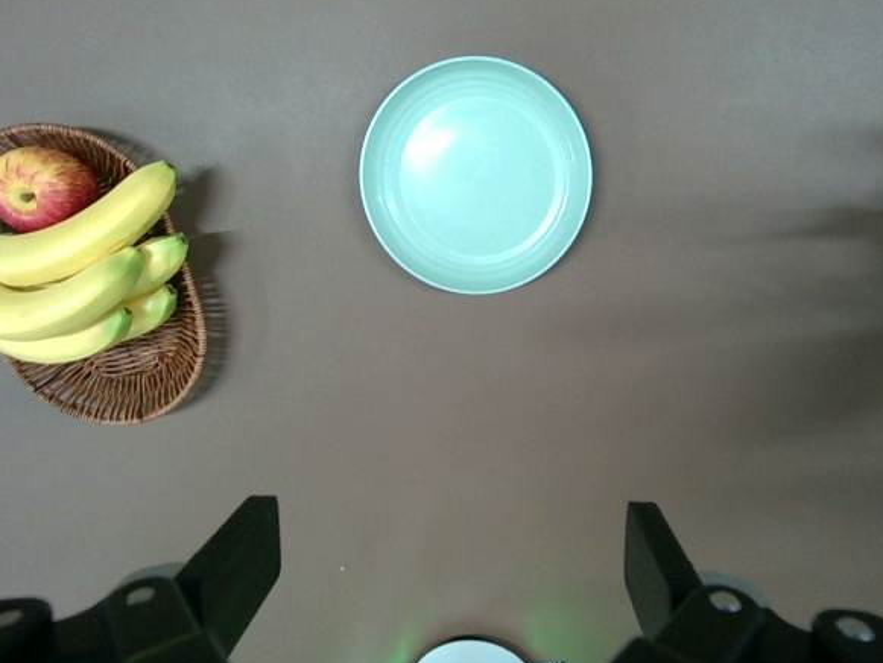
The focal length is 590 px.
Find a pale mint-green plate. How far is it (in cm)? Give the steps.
Location: (476, 174)
Edges: (475, 57), (475, 294)
Size in the image = 294 − 57 = 237 px
Actual size ≈ 20.0 cm
Depth = focal length × actual size ÷ size in the image = 590 × 20.0 ÷ 237 = 49.8 cm
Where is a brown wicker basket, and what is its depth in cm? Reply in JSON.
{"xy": [131, 390], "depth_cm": 57.7}
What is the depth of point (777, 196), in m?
0.524
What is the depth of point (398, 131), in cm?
50.6
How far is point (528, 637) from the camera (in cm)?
65.8
